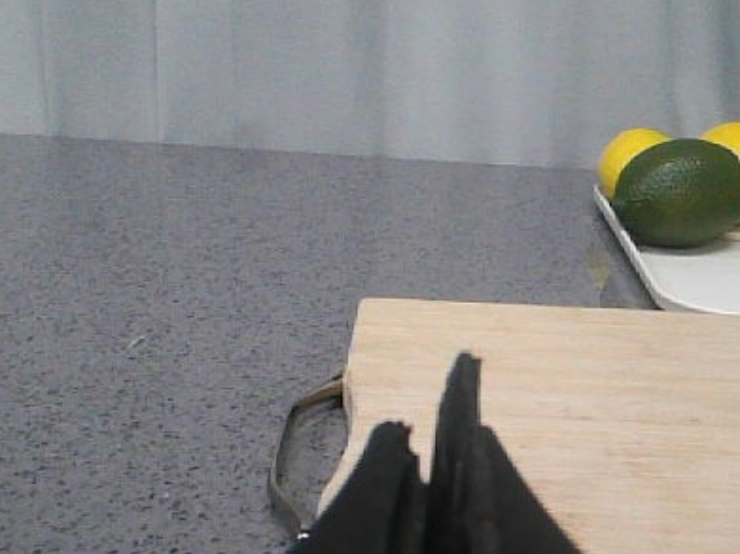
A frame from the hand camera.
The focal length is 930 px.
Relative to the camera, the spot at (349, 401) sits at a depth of 33.9 centimetres.
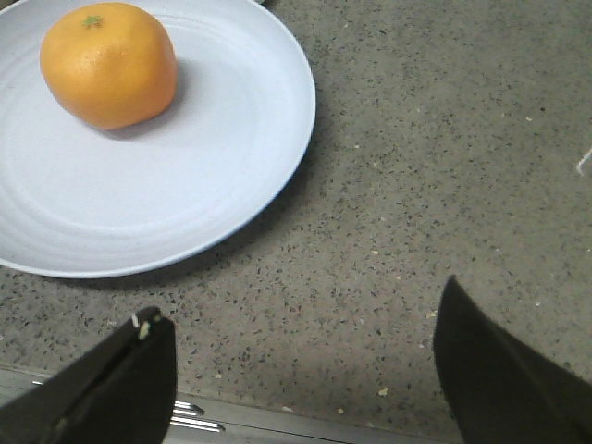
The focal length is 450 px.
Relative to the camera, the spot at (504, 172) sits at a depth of 28.3 centimetres.
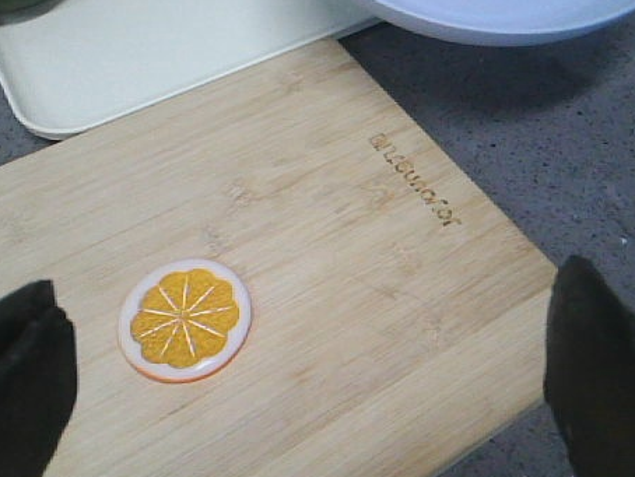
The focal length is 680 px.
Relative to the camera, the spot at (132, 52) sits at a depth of 43.1 centimetres.
